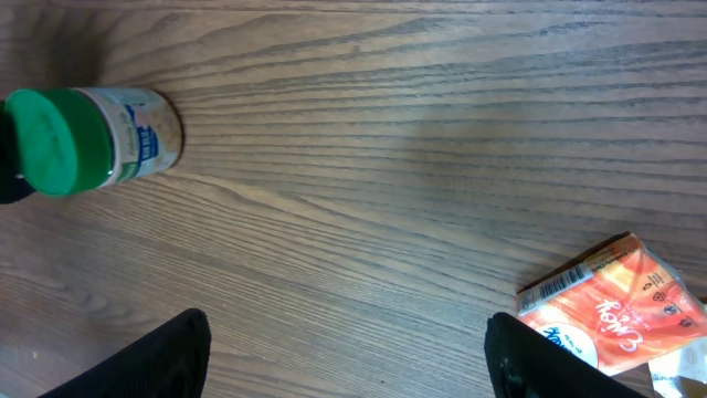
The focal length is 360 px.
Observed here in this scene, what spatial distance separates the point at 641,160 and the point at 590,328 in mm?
91

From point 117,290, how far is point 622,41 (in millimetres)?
457

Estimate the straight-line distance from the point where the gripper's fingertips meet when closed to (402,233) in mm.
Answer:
149

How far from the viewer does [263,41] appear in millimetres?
237

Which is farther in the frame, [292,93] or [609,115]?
[292,93]

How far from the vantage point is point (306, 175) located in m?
0.253

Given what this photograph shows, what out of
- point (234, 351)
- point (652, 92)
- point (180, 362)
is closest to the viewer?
point (180, 362)

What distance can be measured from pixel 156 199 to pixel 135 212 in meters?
0.033

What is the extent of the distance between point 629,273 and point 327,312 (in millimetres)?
194

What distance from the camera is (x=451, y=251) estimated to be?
230 millimetres

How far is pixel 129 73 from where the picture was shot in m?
0.285

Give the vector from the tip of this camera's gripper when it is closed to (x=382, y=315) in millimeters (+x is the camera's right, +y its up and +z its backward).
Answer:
(24, -52, -167)

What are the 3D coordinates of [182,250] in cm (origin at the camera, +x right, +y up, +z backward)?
(-15.0, -4.7, -31.9)

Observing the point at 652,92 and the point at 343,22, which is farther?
the point at 343,22

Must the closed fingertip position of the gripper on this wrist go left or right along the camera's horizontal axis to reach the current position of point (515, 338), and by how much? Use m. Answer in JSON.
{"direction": "right", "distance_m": 0.037}

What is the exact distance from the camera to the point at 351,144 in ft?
0.769

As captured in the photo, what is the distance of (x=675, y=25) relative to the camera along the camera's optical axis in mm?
163

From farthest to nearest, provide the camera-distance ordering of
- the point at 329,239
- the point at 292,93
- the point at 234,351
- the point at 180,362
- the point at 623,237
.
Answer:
the point at 234,351
the point at 329,239
the point at 292,93
the point at 623,237
the point at 180,362

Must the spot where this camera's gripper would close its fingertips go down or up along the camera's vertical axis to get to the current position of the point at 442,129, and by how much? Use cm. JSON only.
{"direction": "up", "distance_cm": 7.5}

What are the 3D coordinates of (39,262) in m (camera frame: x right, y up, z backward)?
(-0.361, -0.075, -0.411)

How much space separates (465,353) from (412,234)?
9.2 centimetres

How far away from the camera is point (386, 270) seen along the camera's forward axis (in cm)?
25.1

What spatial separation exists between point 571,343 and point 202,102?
28.5 centimetres

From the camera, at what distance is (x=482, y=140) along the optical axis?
0.205 metres

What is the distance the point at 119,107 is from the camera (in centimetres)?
24.4

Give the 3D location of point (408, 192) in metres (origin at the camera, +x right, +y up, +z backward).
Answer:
(0.037, 0.003, -0.230)

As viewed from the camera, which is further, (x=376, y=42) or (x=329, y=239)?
(x=329, y=239)
